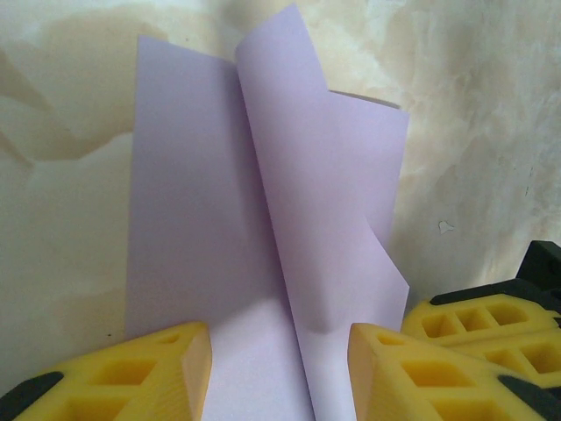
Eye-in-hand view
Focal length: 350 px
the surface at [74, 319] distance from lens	7.3cm
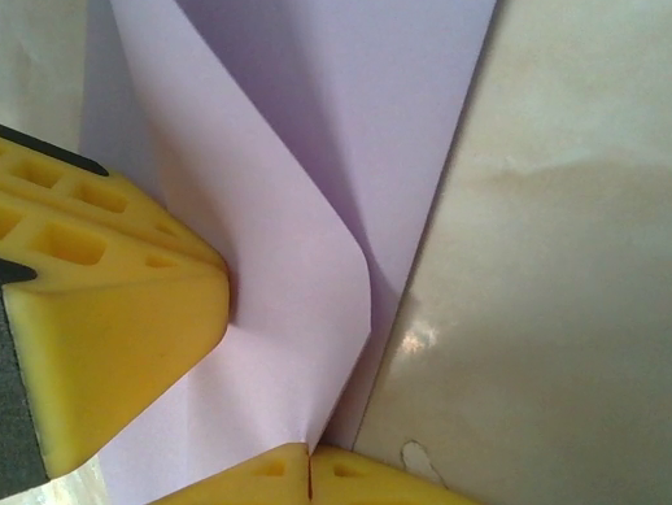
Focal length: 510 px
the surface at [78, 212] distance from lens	8.8cm
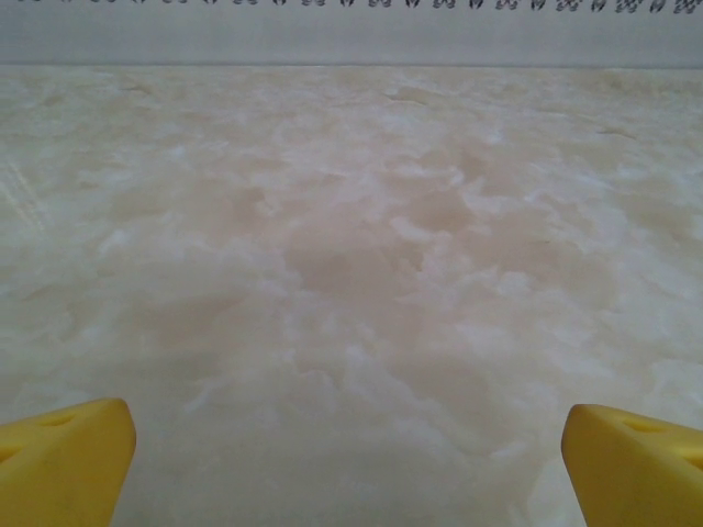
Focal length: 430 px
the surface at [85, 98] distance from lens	32.8cm
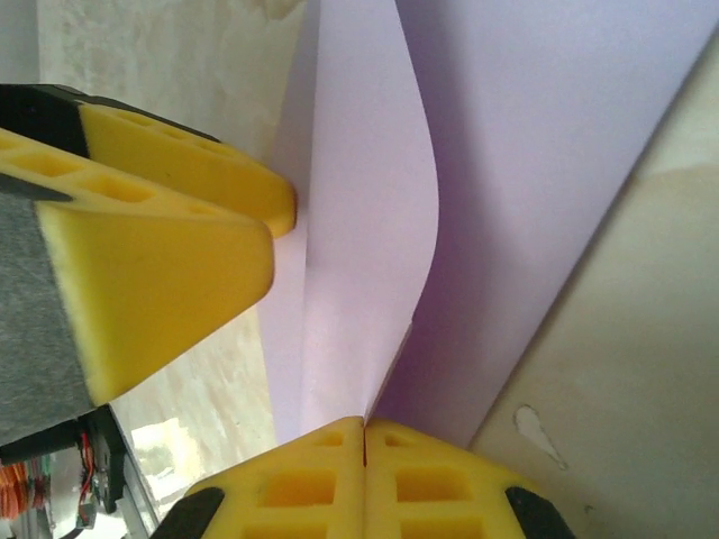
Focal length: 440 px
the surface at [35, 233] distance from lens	6.2cm
